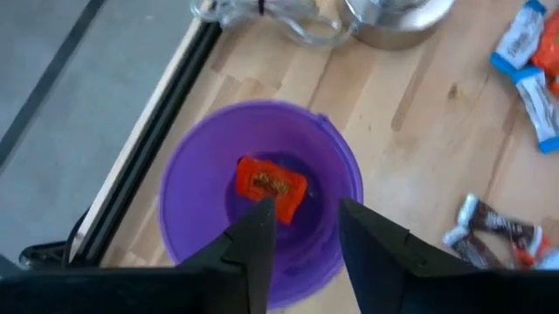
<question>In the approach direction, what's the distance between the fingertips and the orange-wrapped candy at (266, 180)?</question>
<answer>17.7 centimetres</answer>
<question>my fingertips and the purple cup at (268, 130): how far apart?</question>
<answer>15.8 centimetres</answer>
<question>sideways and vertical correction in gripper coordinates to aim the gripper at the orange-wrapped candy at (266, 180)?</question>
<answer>left by 2.7 centimetres, down by 6.7 centimetres</answer>
